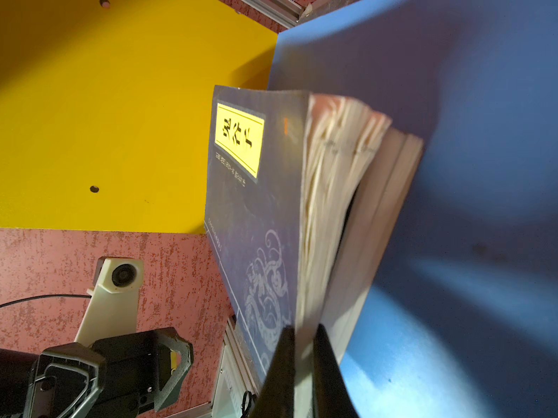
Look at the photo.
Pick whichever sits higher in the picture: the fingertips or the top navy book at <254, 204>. The top navy book at <254, 204> is higher in the picture.
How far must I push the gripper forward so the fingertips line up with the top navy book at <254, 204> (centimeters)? Measured along the approach axis, the fingertips are short of the top navy book at <254, 204> by 5.2 centimeters.
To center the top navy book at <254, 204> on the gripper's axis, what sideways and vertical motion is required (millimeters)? The alignment correction needed for the top navy book at <254, 204> in the tool frame is 22 millimeters left and 31 millimeters up.
